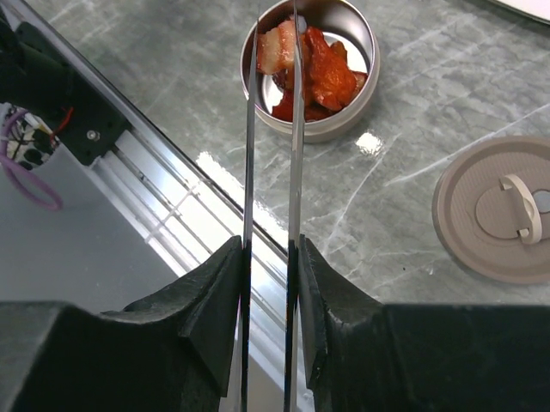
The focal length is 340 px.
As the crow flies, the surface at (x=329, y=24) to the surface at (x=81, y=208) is 32 cm.
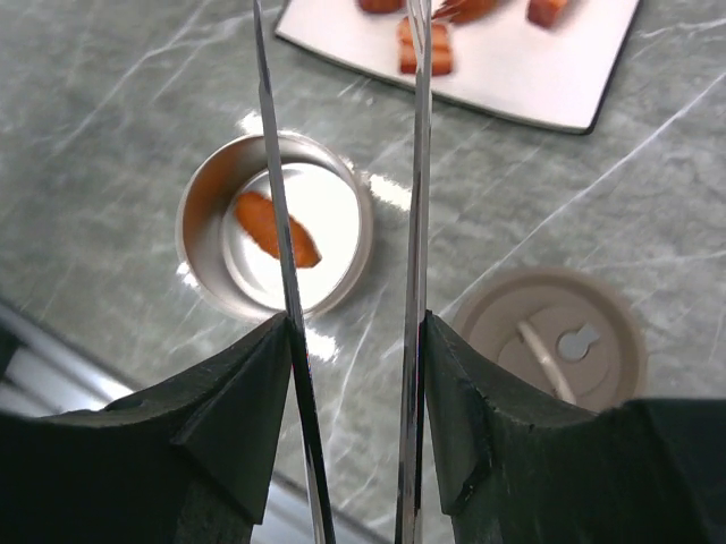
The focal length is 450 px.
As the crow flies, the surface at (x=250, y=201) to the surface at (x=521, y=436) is 27 cm.
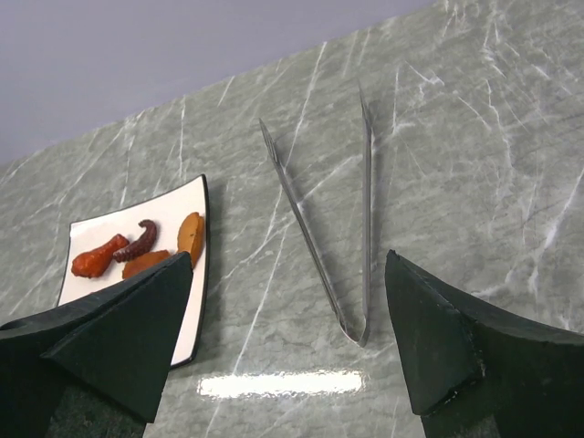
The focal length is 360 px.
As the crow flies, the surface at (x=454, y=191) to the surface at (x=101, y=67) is 55 cm.
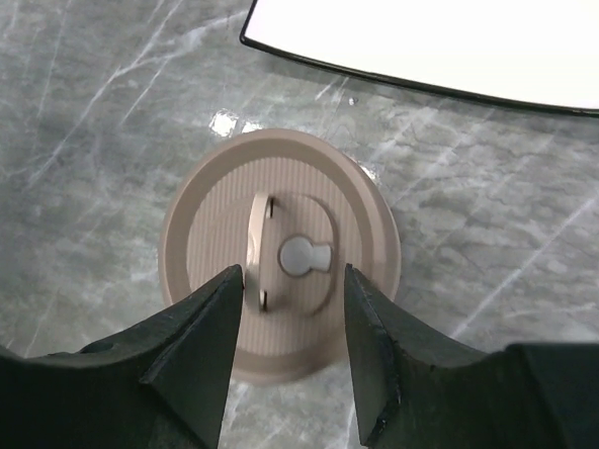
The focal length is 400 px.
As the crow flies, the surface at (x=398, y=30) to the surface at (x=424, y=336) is 20 cm.
